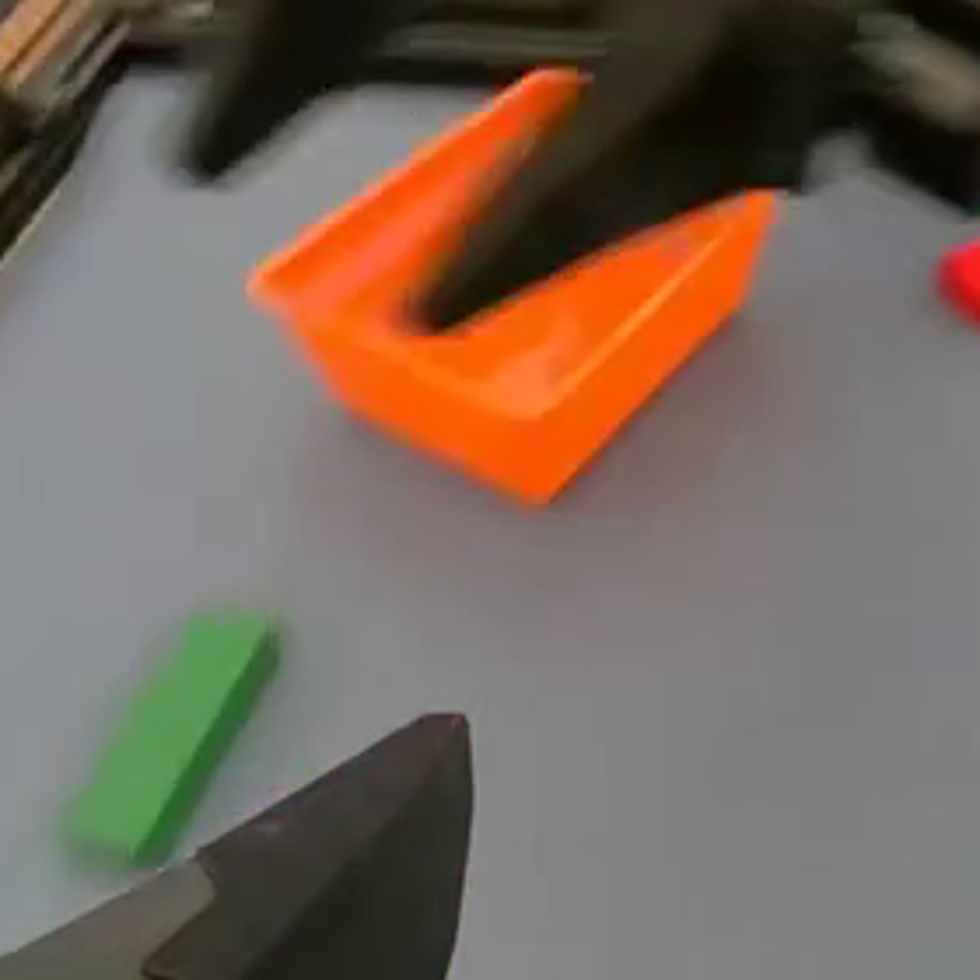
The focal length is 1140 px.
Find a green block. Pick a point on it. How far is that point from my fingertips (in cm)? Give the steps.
Where the fingertips would meet: pixel (748, 784), depth ≈ 11.0 cm
Green block: pixel (169, 743), depth ≈ 30.1 cm
Forward = object depth - fingertip depth = 30.1 - 11.0 = 19.1 cm
Right of the fingertips ≈ -13.6 cm
Down from the fingertips ≈ 2.3 cm
Distance = sqrt(forward^2 + right^2 + down^2) = sqrt(19.1^2 + (-13.6)^2 + 2.3^2) = 23.6 cm
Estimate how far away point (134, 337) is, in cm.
41.7
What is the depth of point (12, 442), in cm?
38.6
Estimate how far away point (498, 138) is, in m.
0.408
